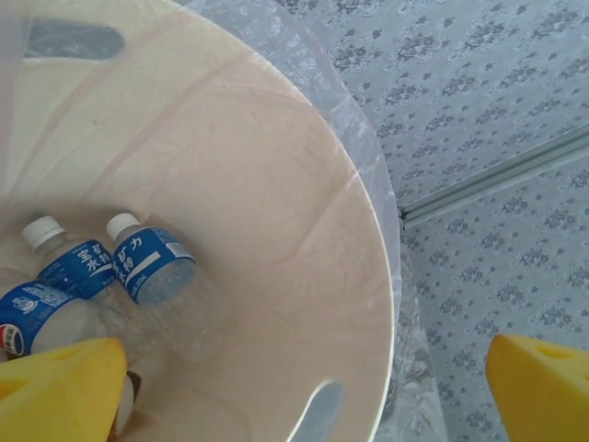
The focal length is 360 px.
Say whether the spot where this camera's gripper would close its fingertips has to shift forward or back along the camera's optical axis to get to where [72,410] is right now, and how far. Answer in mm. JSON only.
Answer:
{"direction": "back", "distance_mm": 18}

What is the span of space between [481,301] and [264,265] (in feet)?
2.083

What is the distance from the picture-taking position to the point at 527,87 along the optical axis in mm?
554

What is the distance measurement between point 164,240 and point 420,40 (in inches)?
15.58

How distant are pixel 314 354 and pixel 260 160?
0.487ft

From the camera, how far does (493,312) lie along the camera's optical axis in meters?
0.748

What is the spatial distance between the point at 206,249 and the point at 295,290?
116mm

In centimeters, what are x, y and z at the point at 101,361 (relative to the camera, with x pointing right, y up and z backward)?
(-4.7, -3.3, -8.4)

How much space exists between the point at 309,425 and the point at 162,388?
19.2cm

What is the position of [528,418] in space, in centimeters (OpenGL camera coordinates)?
(4.9, -4.2, -7.7)

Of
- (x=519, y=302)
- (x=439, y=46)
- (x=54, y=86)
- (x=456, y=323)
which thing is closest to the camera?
(x=54, y=86)

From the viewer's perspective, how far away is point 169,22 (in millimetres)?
199

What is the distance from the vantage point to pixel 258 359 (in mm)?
287

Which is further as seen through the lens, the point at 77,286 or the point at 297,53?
the point at 77,286

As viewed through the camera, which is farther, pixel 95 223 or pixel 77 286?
pixel 95 223

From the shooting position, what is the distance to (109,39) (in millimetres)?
197

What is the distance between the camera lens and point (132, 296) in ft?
1.033

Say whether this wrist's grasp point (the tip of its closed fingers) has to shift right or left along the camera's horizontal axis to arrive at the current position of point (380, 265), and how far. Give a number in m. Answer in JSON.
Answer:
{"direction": "right", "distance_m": 0.052}

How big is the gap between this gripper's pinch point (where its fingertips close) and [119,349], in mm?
47

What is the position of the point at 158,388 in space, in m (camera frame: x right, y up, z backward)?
(-0.133, -0.157, -0.339)

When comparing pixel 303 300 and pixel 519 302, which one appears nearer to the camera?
pixel 303 300

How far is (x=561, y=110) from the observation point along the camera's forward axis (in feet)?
2.016

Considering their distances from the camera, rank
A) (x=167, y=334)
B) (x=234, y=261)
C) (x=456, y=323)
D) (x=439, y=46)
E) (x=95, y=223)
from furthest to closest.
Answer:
(x=456, y=323)
(x=439, y=46)
(x=95, y=223)
(x=234, y=261)
(x=167, y=334)

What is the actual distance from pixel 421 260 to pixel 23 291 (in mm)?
812

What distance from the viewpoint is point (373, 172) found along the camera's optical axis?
0.251 meters

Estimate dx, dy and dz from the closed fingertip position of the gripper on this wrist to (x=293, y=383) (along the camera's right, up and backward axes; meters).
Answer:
(-0.005, -0.075, -0.152)

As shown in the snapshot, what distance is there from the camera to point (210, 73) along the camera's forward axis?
0.767ft
